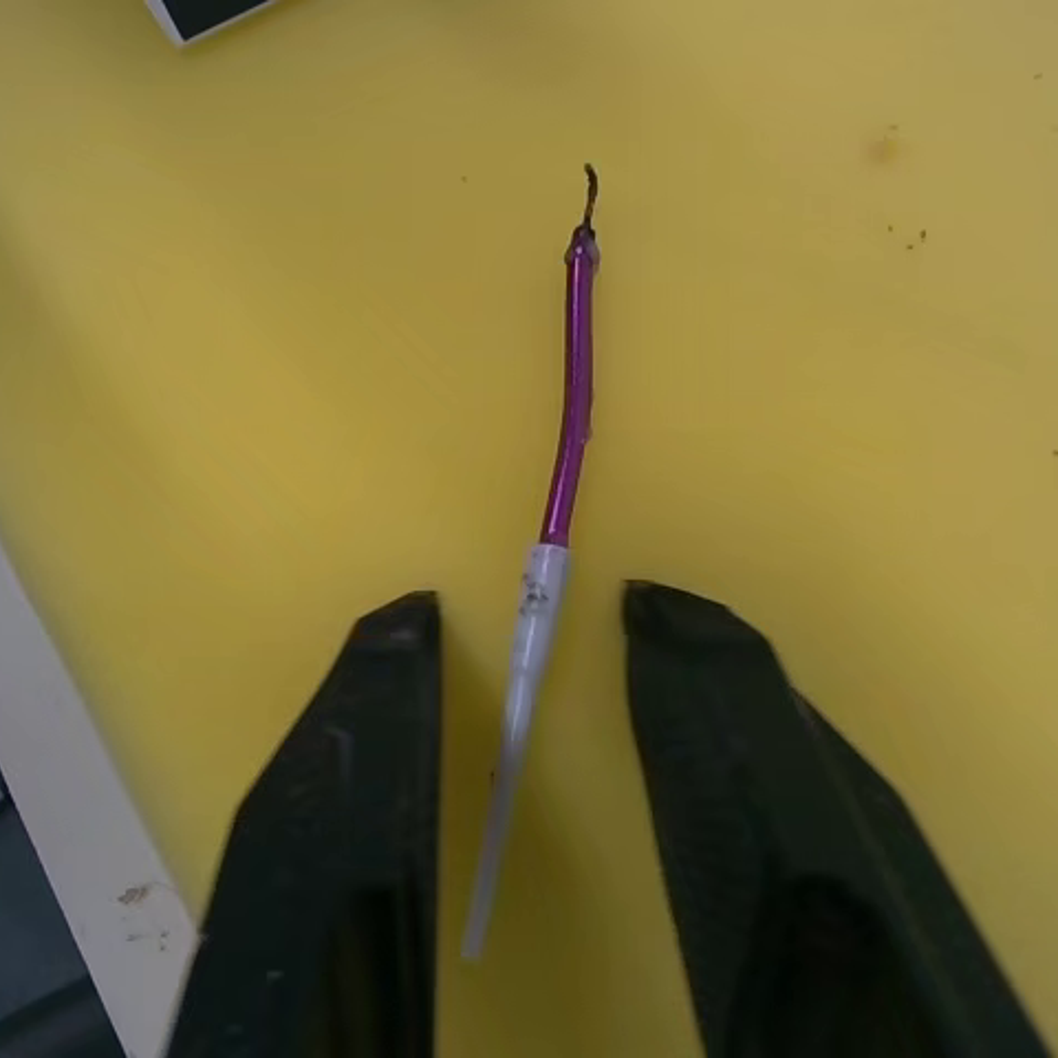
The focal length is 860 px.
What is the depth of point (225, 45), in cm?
14.5
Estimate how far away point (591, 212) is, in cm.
12.2
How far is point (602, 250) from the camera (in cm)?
12.3
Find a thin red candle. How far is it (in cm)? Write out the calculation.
Location: (574, 419)
Opposite edges: (493, 910), (594, 228)
Span in pixels = sqrt((594 - 493)^2 + (910 - 228)^2) = 689 px
Actual span: about 8.8 cm
Distance = focal length * actual span / span in pixels = 860 * 8.8 / 689 = 11.0 cm
